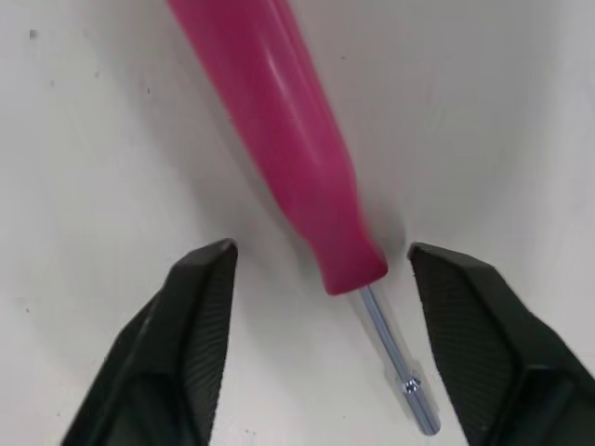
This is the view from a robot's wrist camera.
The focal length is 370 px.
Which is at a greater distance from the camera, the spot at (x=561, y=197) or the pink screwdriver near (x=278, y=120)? spot at (x=561, y=197)
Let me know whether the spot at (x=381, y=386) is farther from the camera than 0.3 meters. no
